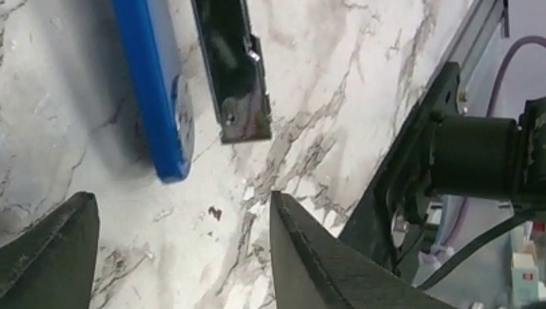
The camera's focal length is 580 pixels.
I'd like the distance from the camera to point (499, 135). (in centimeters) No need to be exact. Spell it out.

Forty-four centimetres.

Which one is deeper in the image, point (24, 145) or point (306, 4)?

Point (306, 4).

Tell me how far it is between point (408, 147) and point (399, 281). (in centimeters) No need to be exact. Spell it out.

Thirty-five centimetres.

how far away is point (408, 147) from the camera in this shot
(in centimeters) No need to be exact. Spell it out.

Forty-three centimetres.

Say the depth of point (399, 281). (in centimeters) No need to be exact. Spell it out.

Nine centimetres.

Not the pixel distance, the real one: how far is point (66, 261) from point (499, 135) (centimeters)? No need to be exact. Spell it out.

Thirty-nine centimetres.

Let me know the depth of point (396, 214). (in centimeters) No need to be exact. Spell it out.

Forty-two centimetres.

